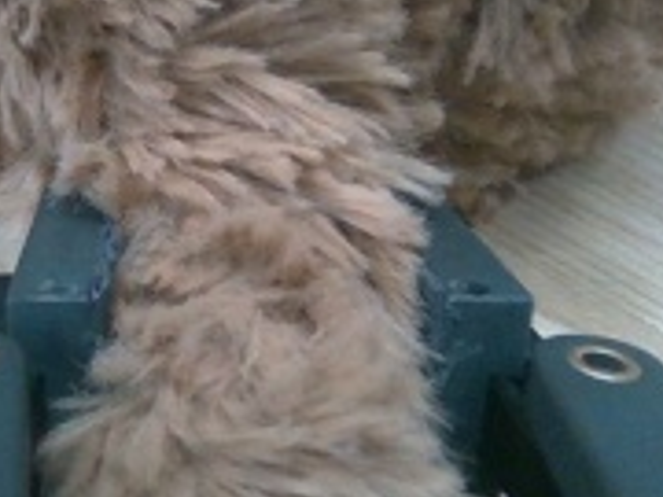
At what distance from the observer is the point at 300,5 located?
8.1cm

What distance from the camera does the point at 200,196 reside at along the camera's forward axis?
0.079 m

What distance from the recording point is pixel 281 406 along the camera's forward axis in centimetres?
7.0

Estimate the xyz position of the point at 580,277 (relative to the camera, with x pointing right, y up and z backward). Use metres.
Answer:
(0.035, -0.004, -0.128)

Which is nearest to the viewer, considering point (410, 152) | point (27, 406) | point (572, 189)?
point (27, 406)

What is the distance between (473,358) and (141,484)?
0.109 feet

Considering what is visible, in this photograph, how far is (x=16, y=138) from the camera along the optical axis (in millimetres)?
84

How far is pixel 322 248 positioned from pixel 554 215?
0.169 ft

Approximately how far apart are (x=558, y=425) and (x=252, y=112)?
3.9cm

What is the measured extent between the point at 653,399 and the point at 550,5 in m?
0.043

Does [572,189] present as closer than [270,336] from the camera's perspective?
No

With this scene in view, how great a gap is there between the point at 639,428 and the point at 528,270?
61mm

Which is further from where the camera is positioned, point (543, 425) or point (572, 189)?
point (572, 189)

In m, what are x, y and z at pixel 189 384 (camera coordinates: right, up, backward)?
(-0.013, -0.012, -0.070)

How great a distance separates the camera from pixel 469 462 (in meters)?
0.084

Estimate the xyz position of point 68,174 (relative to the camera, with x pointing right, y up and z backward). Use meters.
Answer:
(-0.028, 0.008, -0.082)

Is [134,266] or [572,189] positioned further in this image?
[572,189]

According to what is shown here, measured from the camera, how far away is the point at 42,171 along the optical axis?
85 millimetres

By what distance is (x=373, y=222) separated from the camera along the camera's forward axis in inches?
3.20

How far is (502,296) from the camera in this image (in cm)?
7.8

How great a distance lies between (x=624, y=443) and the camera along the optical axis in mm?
67

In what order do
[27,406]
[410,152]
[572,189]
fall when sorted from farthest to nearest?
1. [572,189]
2. [410,152]
3. [27,406]
